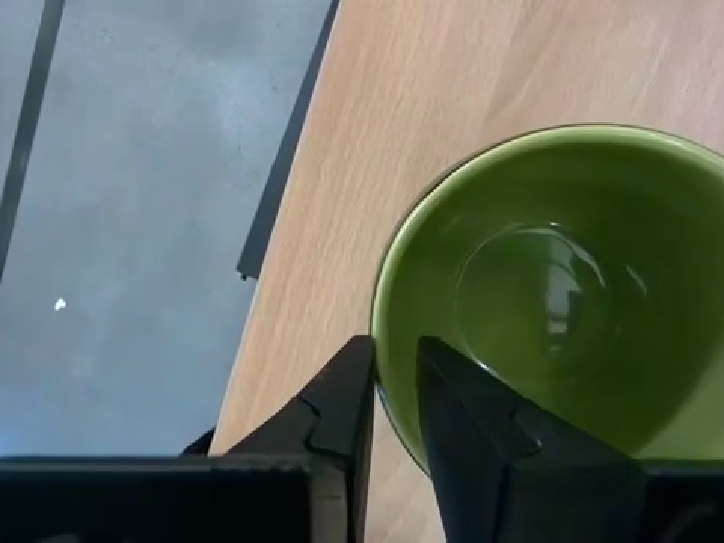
Q1. What's the distance from my viewpoint to pixel (x=89, y=279)?
A. 65 centimeters B. 130 centimeters
A1. B

Q2. How far does the camera sit from pixel (x=370, y=350)?
A. 46 centimeters B. 21 centimeters C. 10 centimeters D. 4 centimeters
A2. C

Q3. If you measured from the camera, would pixel (x=297, y=420) or pixel (x=0, y=162) be closer?
A. pixel (x=0, y=162) B. pixel (x=297, y=420)
A3. B

Q4. Check whether the distance from the camera to pixel (x=433, y=397) exceeds 4.6 centimeters.
A. Yes B. No
A4. A

Q5. how far apart pixel (x=33, y=192) and pixel (x=542, y=59)
A. 149 centimeters B. 254 centimeters C. 87 centimeters
A5. A

Q6. Checking: how far is pixel (x=0, y=162) from pixel (x=89, y=279)?
A. 10 centimeters B. 42 centimeters C. 86 centimeters D. 20 centimeters
A6. B

